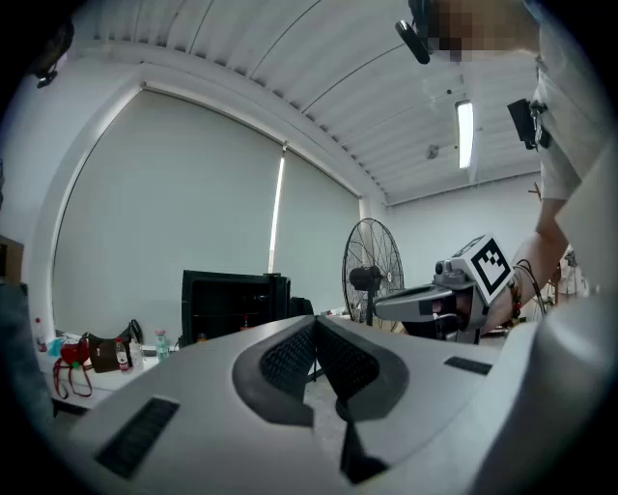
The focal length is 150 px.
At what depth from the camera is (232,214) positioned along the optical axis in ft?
3.653

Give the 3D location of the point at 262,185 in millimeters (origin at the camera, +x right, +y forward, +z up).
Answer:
(-485, 1339, 609)

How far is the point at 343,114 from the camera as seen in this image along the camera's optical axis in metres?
1.451

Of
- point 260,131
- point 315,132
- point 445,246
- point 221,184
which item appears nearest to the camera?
point 221,184

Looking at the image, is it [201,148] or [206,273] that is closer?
[206,273]

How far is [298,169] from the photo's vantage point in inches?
67.70

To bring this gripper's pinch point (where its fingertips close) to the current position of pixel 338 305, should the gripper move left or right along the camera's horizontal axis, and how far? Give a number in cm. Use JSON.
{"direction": "right", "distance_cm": 36.1}

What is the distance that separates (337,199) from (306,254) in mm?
1128

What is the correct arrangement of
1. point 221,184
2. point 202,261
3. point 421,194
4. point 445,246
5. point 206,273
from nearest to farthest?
point 206,273 → point 202,261 → point 221,184 → point 445,246 → point 421,194

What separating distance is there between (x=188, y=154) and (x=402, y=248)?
3877 mm

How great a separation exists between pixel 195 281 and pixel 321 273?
4.680 ft

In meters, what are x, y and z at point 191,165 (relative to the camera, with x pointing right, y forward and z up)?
(-0.959, 0.885, 0.650)

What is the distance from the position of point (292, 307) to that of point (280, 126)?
1961mm

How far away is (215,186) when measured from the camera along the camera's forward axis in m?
1.026

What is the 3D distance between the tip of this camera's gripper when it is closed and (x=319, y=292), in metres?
1.640

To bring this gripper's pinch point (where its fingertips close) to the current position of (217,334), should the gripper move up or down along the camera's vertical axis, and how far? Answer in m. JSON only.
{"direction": "down", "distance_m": 0.418}

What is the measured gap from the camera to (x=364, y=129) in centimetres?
163.2

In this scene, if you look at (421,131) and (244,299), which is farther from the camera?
(421,131)

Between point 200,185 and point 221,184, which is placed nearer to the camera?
point 200,185

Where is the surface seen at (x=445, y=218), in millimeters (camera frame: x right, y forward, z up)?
(2906, 2466, 621)

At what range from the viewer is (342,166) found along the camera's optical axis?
6.882 ft

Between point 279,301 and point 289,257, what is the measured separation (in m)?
0.873

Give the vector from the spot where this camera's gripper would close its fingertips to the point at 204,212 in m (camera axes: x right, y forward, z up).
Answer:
(-0.826, 0.844, 0.317)

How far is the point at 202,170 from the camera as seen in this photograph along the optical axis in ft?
3.111

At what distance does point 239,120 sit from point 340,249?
2047mm

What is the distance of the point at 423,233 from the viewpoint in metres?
2.767

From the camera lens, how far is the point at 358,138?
5.927ft
